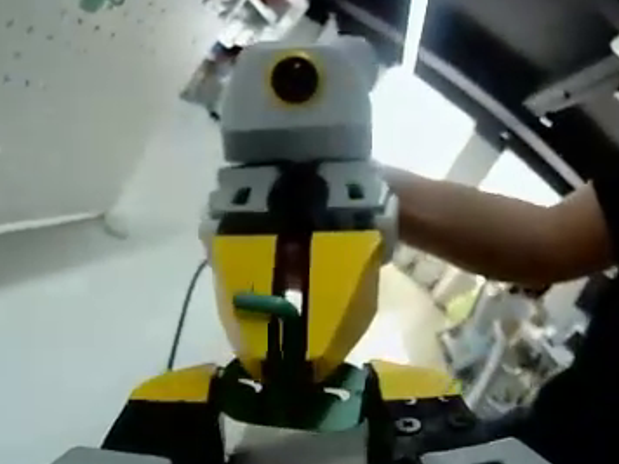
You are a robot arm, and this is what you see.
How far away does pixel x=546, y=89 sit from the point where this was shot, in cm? 312.8
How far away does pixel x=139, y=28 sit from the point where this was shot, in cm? 34.2
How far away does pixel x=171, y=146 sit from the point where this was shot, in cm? 106.7
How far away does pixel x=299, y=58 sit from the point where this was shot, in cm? 16.0
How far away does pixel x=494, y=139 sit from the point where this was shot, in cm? 483.6
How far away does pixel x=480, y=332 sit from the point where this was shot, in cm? 201.3
